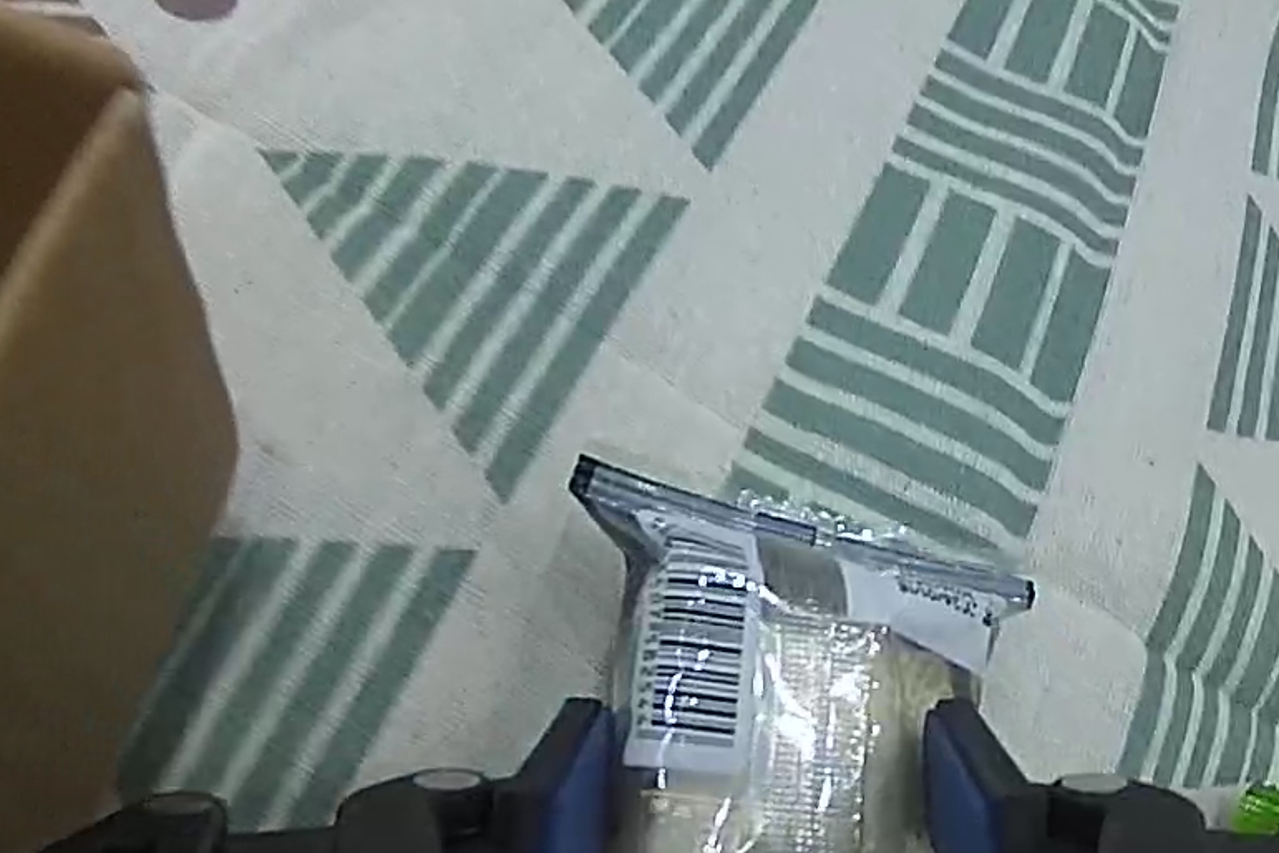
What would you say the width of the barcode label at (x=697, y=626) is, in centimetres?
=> Something like 1.4 centimeters.
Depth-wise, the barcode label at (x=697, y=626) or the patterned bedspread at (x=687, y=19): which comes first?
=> That would be the barcode label.
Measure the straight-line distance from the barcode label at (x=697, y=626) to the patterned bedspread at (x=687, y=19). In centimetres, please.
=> Just about 14.8 centimeters.
